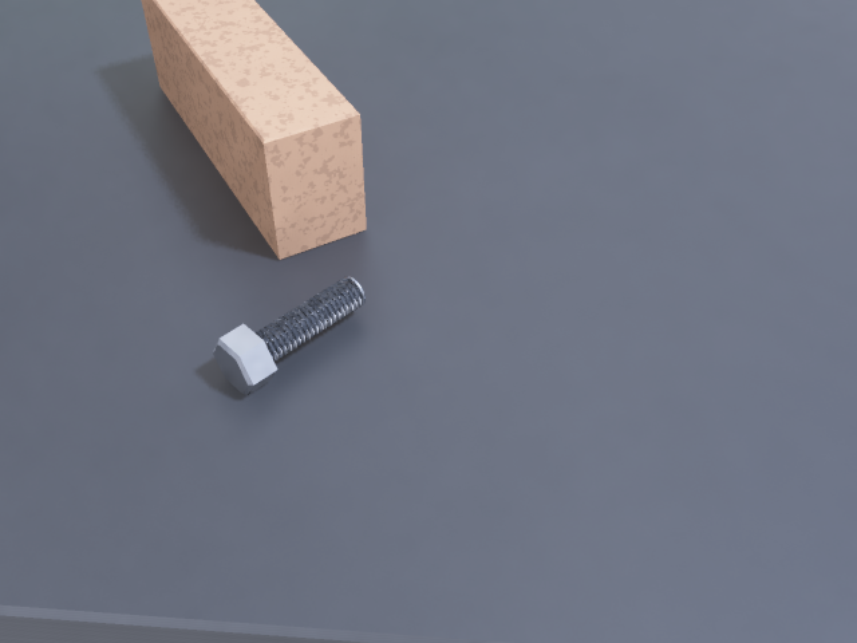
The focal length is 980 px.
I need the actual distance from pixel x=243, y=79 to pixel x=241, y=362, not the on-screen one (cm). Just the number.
11

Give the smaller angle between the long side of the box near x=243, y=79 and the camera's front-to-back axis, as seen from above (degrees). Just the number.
30

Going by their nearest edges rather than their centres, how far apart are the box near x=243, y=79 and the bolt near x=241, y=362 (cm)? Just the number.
3

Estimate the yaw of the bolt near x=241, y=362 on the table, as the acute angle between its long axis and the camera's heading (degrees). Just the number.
46

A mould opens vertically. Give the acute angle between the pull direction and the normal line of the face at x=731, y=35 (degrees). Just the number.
0

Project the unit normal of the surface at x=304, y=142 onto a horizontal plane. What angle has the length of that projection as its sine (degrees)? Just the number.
90

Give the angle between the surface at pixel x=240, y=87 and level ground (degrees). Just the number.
0

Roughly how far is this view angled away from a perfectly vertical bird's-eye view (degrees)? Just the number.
45

